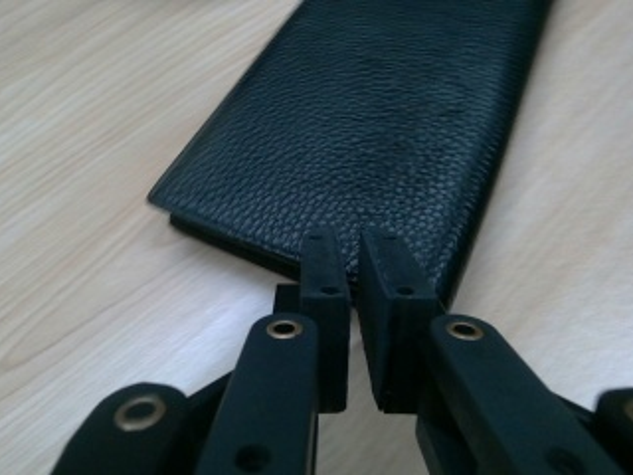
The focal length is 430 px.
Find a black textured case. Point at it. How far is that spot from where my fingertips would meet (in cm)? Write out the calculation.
Where the fingertips would meet: pixel (343, 266), depth ~ 11.4 cm
Black textured case: pixel (351, 139), depth ~ 14.6 cm
Forward = object depth - fingertip depth = 14.6 - 11.4 = 3.2 cm
Right of the fingertips ~ 0.5 cm
Down from the fingertips ~ -4.1 cm
Total distance = sqrt(forward**2 + right**2 + down**2) = sqrt(3.2**2 + 0.5**2 + (-4.1)**2) = 5.2 cm
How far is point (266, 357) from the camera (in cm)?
6.4
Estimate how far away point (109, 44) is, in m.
0.211
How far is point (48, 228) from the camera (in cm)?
15.6
